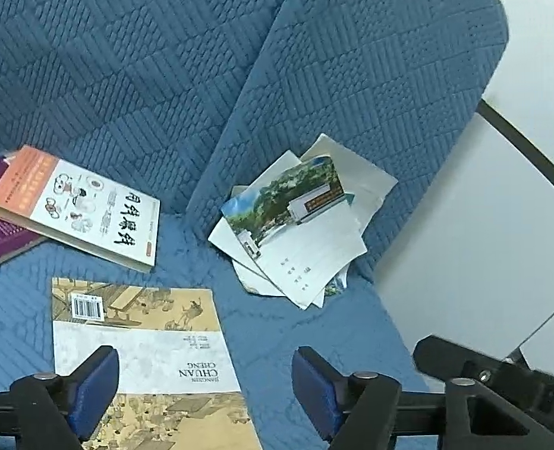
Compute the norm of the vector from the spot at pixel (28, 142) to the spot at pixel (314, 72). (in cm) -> about 40.1 centimeters
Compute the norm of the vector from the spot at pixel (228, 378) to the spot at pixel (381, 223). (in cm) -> about 41.7 centimeters
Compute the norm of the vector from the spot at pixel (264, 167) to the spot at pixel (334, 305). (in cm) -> about 23.9 centimeters
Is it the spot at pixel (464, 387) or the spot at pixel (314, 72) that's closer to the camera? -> the spot at pixel (464, 387)
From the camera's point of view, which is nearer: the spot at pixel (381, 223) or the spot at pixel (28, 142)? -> the spot at pixel (28, 142)
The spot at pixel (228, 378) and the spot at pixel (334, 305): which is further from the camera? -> the spot at pixel (334, 305)
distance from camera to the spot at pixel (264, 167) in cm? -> about 64.4 centimeters
